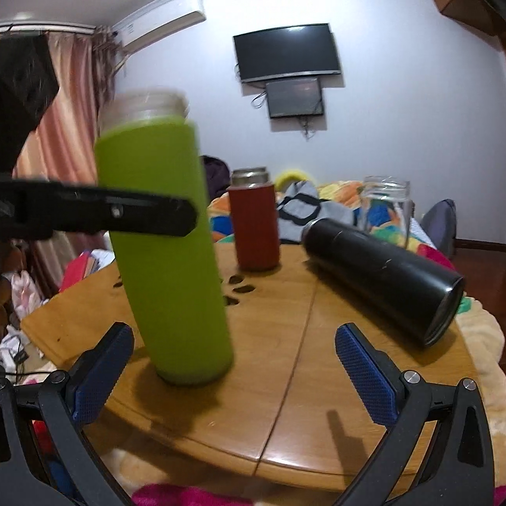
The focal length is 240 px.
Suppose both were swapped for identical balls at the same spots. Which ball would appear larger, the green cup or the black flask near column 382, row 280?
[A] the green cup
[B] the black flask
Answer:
[A]
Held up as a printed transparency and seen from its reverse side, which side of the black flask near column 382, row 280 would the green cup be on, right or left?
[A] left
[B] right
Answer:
[B]
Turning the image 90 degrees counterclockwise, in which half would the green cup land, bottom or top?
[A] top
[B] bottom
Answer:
[B]
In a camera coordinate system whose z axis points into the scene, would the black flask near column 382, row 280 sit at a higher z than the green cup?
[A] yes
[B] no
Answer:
[A]
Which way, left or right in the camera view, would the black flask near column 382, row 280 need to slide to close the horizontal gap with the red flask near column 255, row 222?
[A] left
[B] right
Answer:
[A]
